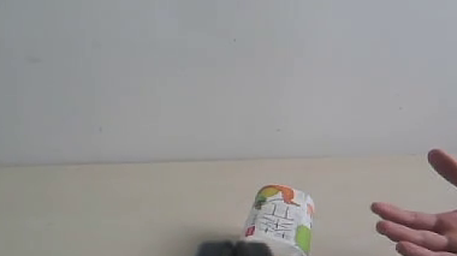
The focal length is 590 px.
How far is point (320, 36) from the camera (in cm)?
76.3
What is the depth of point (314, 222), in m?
0.657
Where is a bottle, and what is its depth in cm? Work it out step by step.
Location: (282, 221)
Endpoints: (245, 227), (310, 243)
Apparent size = √((310 - 245)² + (243 - 227)²) = 67 px
Actual size ≈ 5.9 cm
Depth = focal length × actual size / apparent size = 590 × 5.9 / 67 = 52.0 cm
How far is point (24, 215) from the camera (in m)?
0.567
